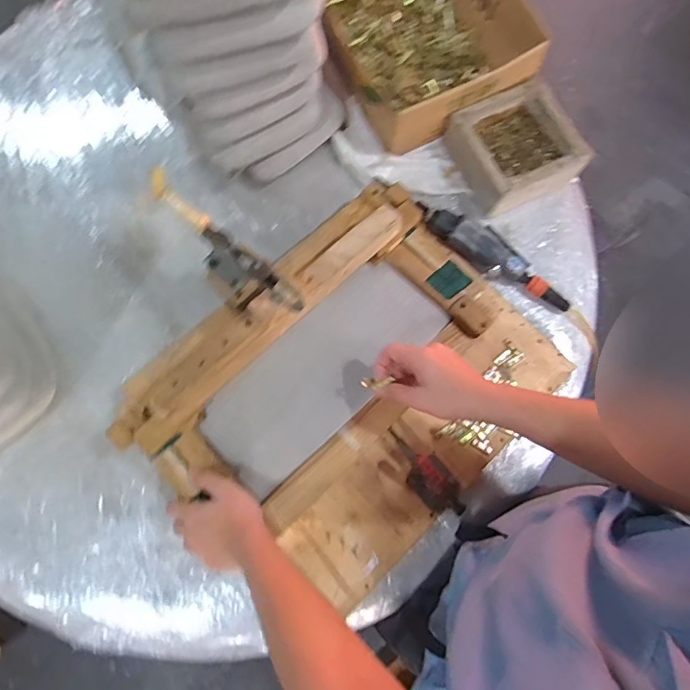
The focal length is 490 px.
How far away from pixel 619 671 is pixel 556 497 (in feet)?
1.265

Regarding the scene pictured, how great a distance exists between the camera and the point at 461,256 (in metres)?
0.773

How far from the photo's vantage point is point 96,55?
0.868 m

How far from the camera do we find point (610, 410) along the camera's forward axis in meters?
1.736

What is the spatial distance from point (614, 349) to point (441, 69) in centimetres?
124.9

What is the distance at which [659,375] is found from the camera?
5.496ft

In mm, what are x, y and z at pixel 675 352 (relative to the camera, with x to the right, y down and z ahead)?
(1114, 26, 1645)

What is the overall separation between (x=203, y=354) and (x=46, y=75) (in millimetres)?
687

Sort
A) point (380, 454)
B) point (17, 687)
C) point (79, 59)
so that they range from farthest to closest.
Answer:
1. point (17, 687)
2. point (79, 59)
3. point (380, 454)

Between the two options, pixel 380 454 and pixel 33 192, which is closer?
pixel 380 454

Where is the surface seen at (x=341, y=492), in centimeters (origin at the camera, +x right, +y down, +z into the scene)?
(-0.5, 20.8, 69.0)

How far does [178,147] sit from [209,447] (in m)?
0.495

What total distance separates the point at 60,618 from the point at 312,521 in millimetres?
357

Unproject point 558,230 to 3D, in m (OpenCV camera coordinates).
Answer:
(0.352, -0.189, 0.805)

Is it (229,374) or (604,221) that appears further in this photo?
(604,221)

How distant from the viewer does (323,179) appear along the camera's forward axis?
0.837 meters

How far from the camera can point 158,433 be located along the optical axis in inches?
23.92

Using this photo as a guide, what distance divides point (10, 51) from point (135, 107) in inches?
13.07

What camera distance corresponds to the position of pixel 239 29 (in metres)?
0.539

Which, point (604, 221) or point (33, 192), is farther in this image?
point (604, 221)

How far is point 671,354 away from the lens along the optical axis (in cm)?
164.3

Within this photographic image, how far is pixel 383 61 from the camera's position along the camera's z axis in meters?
0.870

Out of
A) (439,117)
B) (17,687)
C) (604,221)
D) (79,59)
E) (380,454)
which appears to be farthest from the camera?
(604,221)
